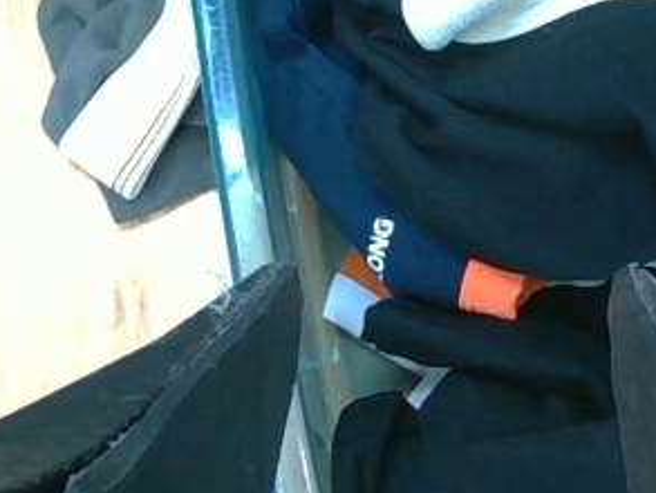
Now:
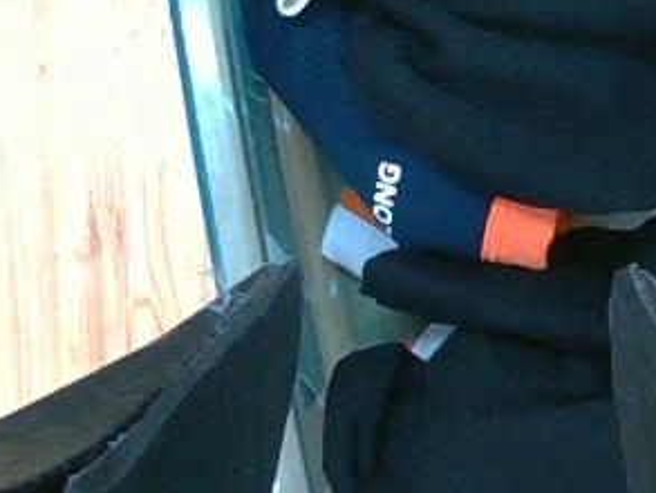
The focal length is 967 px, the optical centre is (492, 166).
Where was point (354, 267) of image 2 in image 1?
[354, 320]
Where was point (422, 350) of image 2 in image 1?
[416, 399]
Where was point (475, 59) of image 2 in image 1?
[466, 140]
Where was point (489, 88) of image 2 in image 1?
[478, 165]
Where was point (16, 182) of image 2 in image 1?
[49, 259]
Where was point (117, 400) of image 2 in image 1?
on the gripper
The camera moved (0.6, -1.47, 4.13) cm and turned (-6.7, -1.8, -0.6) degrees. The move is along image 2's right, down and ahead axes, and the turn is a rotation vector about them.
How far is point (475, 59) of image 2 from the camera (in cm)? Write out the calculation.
In image 1: (466, 140)
Lens distortion: small
With the camera's turn undone = (466, 140) rotated by (6.7, 1.8, 0.6) degrees = (497, 26)
Disparity in y = 26 - 59 = -33 px
Pixels from centre = 26 - 166 = -140 px
Depth = (focal length · move down - pixels from centre · move ahead) / disparity = (967 · (-1.47) - (-140) · 4.13) / (-33) = (-1421.49 - (-578.2)) / (-33) = -843.29 / (-33) = 25.6 cm
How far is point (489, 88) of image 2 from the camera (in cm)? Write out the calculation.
In image 1: (478, 165)
Lens distortion: small
With the camera's turn undone = (478, 165) rotated by (6.7, 1.8, 0.6) degrees = (509, 51)
Disparity in y = 51 - 88 = -37 px
Pixels from centre = 51 - 166 = -115 px
Depth = (focal length · move down - pixels from centre · move ahead) / disparity = (967 · (-1.47) - (-115) · 4.13) / (-37) = (-1421.49 - (-474.95)) / (-37) = -946.54 / (-37) = 25.6 cm
